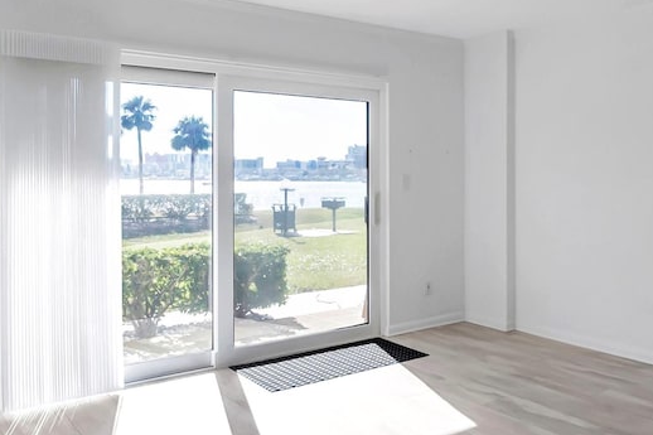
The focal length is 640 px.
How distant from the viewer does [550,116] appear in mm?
5102

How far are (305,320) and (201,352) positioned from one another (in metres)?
0.87

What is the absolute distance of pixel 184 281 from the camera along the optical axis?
14.4ft

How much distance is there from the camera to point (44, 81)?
3.71 meters

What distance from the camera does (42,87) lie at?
370 cm

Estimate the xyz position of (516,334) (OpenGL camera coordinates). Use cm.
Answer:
(159, -98, -527)

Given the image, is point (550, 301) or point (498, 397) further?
point (550, 301)

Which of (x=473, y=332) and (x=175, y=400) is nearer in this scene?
(x=175, y=400)

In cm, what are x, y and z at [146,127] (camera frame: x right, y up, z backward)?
(-117, 59, -421)

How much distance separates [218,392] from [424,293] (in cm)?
222

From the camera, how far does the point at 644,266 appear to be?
177 inches

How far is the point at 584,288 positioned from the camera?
4889 mm

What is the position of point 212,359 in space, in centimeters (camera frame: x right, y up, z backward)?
(-80, -100, -449)

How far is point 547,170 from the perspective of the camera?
514 cm

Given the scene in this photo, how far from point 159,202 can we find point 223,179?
47 cm

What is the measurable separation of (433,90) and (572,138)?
1.26 meters

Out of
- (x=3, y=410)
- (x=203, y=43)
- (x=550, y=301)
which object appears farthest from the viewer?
(x=550, y=301)

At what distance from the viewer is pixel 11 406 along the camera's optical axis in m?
3.64

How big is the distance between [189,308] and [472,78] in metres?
3.18

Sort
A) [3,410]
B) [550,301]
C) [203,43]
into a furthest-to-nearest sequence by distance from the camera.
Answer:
[550,301] > [203,43] > [3,410]

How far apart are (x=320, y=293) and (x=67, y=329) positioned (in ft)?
6.31

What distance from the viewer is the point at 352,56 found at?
16.5 ft

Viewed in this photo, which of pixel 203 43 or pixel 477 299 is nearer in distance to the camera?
pixel 203 43
